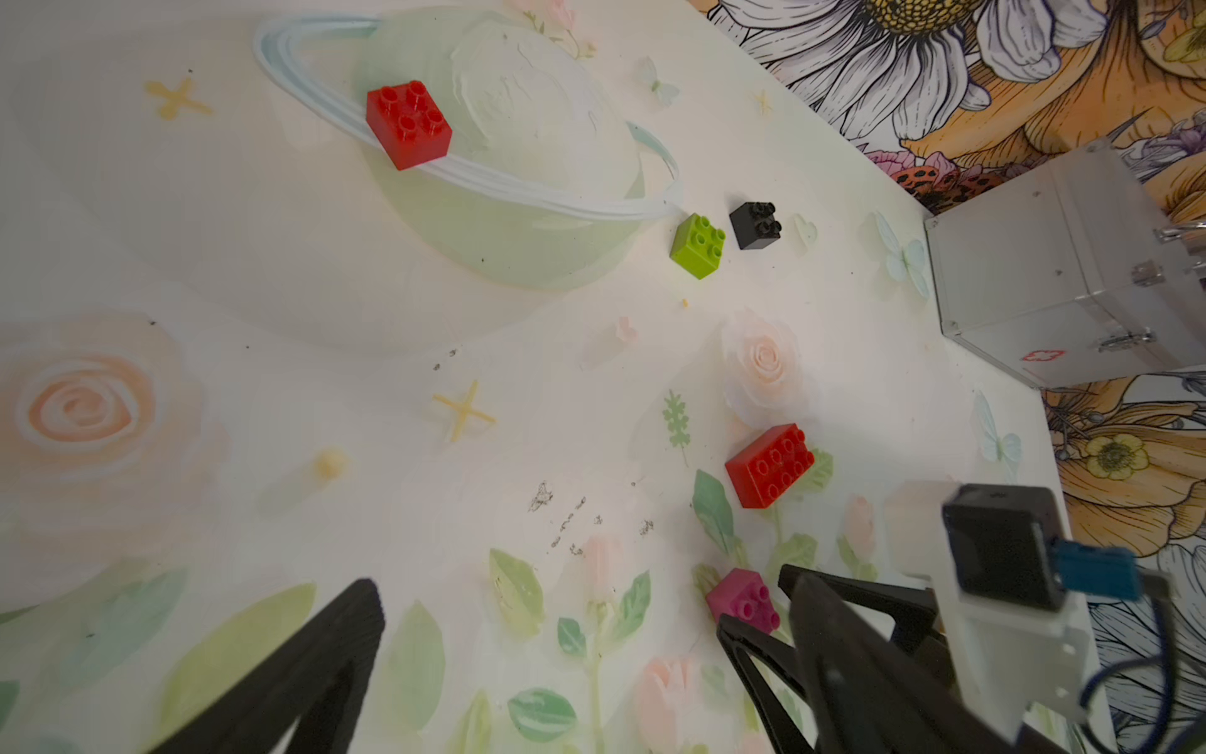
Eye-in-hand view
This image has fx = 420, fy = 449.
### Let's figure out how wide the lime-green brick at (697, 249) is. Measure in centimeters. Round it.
Roughly 4 centimeters

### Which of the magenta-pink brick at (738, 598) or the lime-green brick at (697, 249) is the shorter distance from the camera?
The magenta-pink brick

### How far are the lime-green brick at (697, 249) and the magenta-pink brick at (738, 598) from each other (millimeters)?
Roughly 218 millimeters

